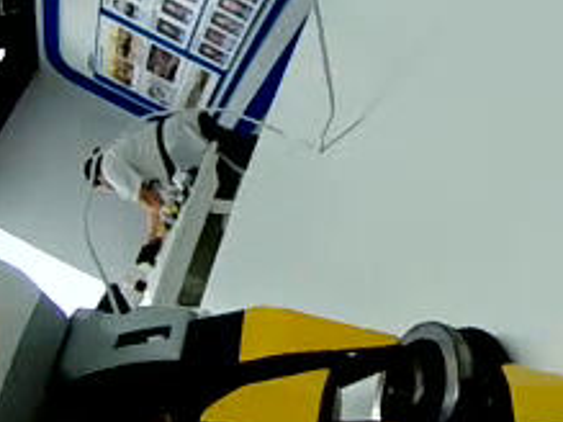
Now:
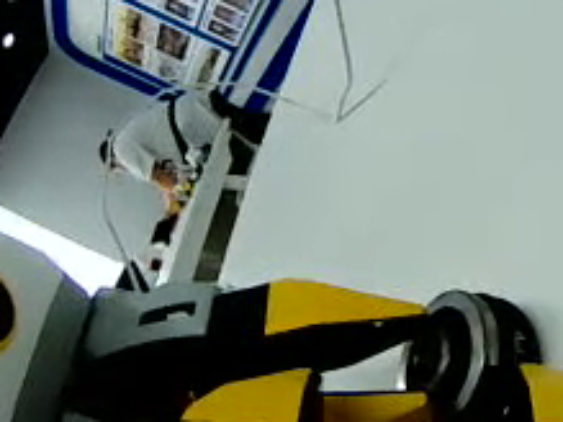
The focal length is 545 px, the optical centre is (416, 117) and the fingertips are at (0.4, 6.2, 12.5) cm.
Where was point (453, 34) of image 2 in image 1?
[435, 68]
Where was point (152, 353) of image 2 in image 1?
[128, 376]
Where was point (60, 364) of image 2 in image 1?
[35, 383]
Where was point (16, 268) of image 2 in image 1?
out of view
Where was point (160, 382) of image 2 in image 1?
[137, 404]
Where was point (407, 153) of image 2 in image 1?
[387, 186]
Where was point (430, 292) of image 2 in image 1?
[405, 323]
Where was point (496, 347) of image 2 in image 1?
[471, 379]
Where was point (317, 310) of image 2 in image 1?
[291, 338]
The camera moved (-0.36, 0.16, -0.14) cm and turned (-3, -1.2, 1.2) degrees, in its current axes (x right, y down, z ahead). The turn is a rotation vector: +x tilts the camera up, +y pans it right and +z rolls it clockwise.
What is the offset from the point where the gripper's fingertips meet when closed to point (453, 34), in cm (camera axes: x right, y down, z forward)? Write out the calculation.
Same point in image 1: (435, 68)
Lens distortion: small
Without the rotation = (435, 68) rotated by (3, 1.2, -1.2) degrees = (445, 39)
Shift in x = 445 − 453 = -8 px, too small to triangulate
Estimated depth ≈ 27.8 cm
Right of the camera = (x − centre x) × depth / focal length = (453 − 416) × 27.8 / 545 = 1.9 cm
Down from the camera = (y − centre y) × depth / focal length = (34 − 117) × 27.8 / 545 = -4.2 cm
Offset = (right, down, depth) − fingertips = (1.9, -4.2, 27.8) − (0.4, 6.2, 12.5) = (1.5, -10.4, 15.3) cm
Between the fingers? no
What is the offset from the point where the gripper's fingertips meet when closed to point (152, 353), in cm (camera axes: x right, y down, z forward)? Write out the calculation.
Same point in image 1: (128, 376)
Lens distortion: too large to triangulate
Estimated depth ≈ 15.0 cm
Right of the camera ≈ -8.5 cm
Down from the camera ≈ 7.7 cm
Offset = (right, down, depth) − fingertips = (-8.5, 7.7, 15.0) − (0.4, 6.2, 12.5) = (-8.9, 1.5, 2.5) cm
Between the fingers? no
